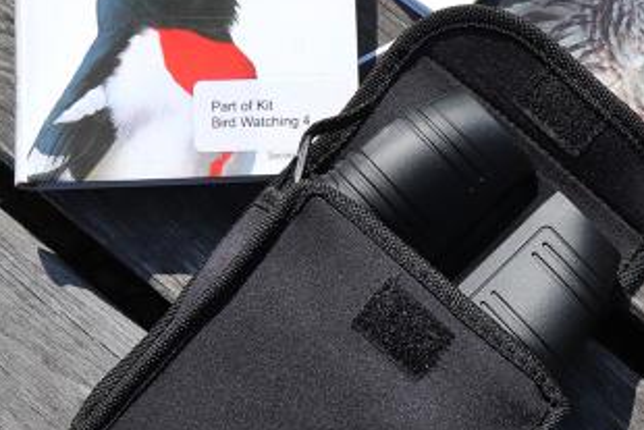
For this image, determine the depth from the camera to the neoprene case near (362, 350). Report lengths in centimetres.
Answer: 66.3 centimetres
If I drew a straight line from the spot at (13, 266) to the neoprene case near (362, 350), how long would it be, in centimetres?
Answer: 14.0 centimetres
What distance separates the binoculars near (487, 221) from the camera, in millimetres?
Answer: 688 millimetres
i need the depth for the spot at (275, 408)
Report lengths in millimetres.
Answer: 662 millimetres
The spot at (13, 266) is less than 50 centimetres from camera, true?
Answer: No
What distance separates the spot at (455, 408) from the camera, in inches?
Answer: 26.1 inches
